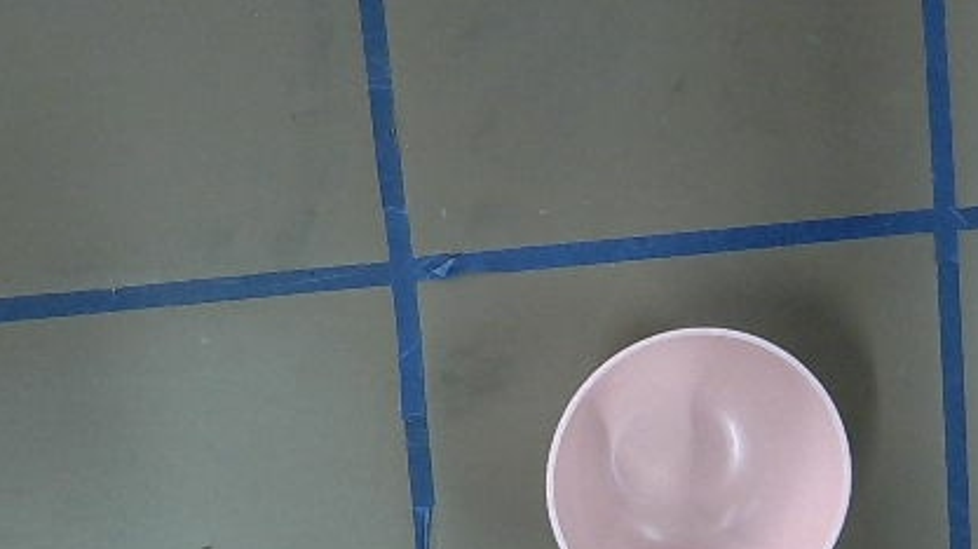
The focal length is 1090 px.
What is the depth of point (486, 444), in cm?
46.4
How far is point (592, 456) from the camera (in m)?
0.463
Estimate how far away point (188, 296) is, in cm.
44.6
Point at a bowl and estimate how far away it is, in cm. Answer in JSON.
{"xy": [700, 475], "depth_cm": 46.8}
